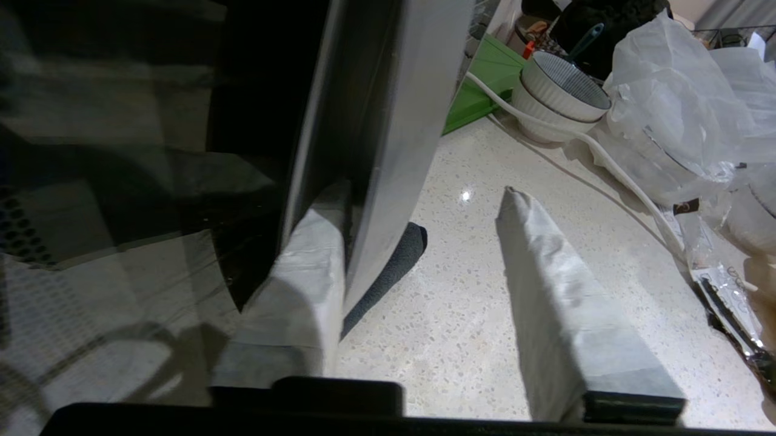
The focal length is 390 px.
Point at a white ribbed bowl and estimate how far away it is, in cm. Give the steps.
Pixel: (542, 71)
Edges: (528, 62), (602, 115)
Size in pixels = √((602 - 528)² + (115 - 62)²) = 91 px
Physical size ≈ 10.3 cm
Distance = focal length · physical size / size in pixels = 390 · 10.3 / 91 = 44.1 cm
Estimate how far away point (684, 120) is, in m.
0.40
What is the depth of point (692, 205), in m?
0.42
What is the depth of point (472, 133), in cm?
47.1
